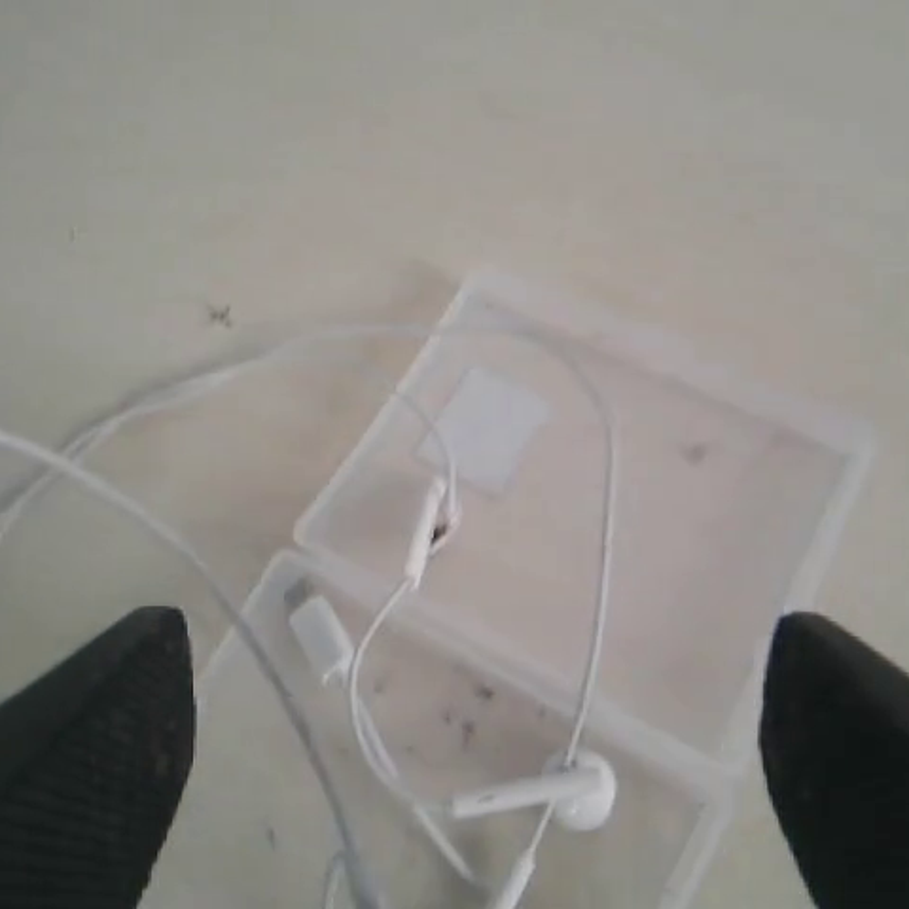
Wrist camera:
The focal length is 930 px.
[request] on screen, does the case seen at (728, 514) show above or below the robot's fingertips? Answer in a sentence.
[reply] In the picture, the case seen at (728, 514) is above the robot's fingertips.
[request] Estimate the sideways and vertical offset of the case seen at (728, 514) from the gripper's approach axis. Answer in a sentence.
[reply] It's 0.064 m to the right and 0.031 m down.
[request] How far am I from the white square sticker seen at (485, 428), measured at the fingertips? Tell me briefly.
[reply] 0.128 m.
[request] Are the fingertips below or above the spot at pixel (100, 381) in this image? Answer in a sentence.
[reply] In the image, the fingertips are below the spot at pixel (100, 381).
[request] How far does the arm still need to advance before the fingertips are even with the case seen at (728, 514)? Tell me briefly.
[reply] 0.107 m from the fingertips.
